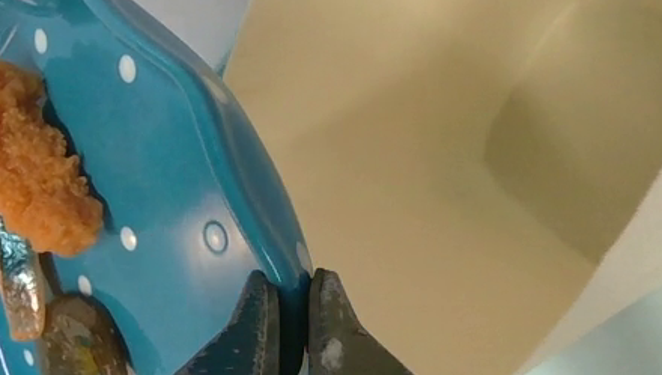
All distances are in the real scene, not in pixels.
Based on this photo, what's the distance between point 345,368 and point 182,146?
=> 8.9 cm
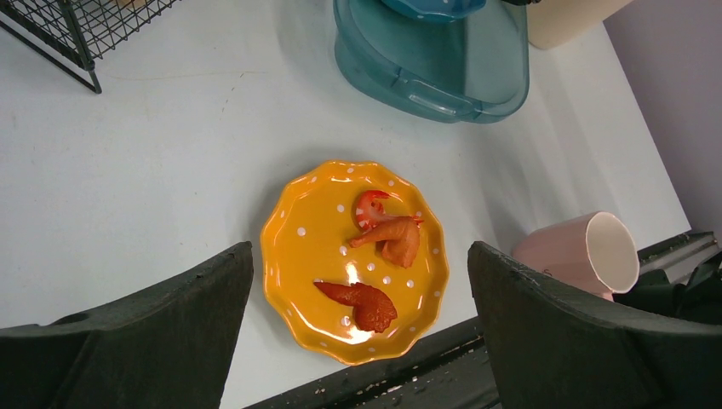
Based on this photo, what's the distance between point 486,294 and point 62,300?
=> 30.5 cm
